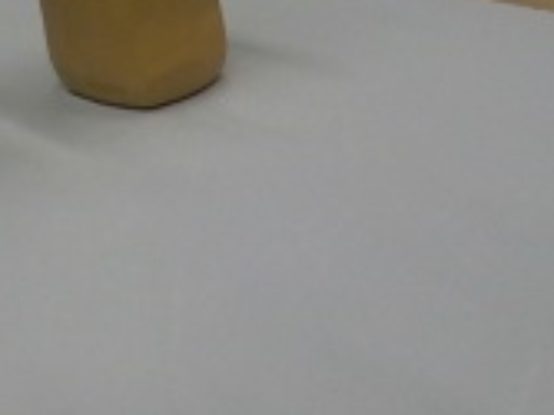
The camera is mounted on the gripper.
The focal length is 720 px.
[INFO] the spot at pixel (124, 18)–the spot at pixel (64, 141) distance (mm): 57
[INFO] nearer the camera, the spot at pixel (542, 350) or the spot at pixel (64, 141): spot at pixel (542, 350)
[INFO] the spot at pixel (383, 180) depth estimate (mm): 269
